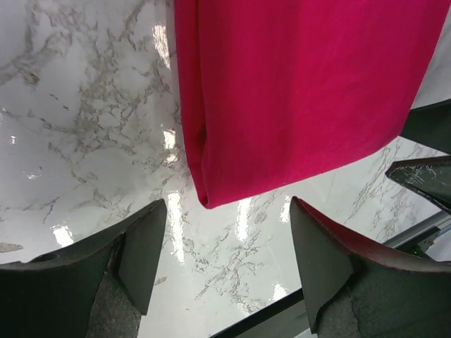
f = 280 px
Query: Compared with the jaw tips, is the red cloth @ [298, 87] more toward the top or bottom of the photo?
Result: top
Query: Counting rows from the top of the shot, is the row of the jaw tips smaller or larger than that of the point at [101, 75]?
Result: larger
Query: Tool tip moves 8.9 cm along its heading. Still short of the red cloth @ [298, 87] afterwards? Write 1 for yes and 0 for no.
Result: 0
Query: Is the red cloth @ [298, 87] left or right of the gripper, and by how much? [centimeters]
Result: 3.8 to the right
